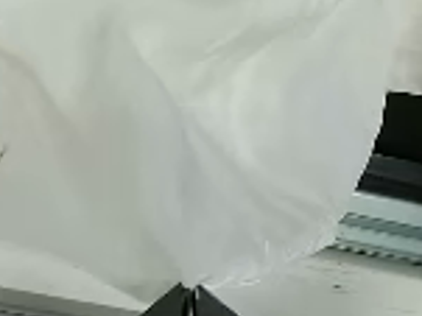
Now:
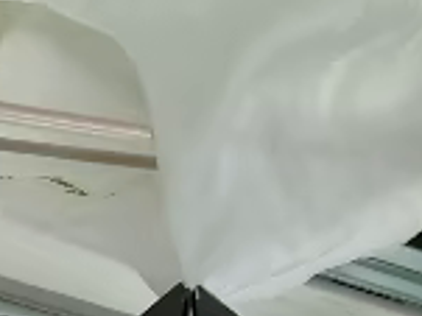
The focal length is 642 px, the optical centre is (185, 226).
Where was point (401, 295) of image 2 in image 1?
[390, 251]
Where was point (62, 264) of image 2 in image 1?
[8, 257]
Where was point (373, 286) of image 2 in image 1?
[360, 246]
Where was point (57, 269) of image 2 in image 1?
[3, 264]
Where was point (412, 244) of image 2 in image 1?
[397, 196]
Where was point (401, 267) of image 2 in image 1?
[386, 222]
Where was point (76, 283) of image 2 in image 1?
[27, 277]
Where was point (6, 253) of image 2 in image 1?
out of view
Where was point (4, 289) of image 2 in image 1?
out of view
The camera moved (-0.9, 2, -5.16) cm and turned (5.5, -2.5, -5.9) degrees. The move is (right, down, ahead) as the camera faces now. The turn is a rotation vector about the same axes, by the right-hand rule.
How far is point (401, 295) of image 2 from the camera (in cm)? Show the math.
Same point in image 1: (390, 251)
Lens distortion: small
Corrected for the turn = (390, 251) rotated by (-5.5, 2.5, 5.9) degrees = (417, 337)
Parallax in y = 337 − 295 = 42 px
Pixels from centre = 337 − 226 = 111 px
Depth = (focal length × move down − pixels from centre × move ahead) ÷ parallax = (642 × 2 − 111 × (-5.16)) ÷ 42 = (1284 − (-572.76)) ÷ 42 = 1856.76 ÷ 42 = 44.2 cm
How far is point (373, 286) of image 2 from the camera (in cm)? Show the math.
Same point in image 1: (360, 246)
Lens distortion: small
Corrected for the turn = (360, 246) rotated by (-5.5, 2.5, 5.9) degrees = (386, 328)
Parallax in y = 328 − 286 = 42 px
Pixels from centre = 328 − 226 = 102 px
Depth = (focal length × move down − pixels from centre × move ahead) ÷ parallax = (642 × 2 − 102 × (-5.16)) ÷ 42 = (1284 − (-526.32)) ÷ 42 = 1810.32 ÷ 42 = 43.1 cm
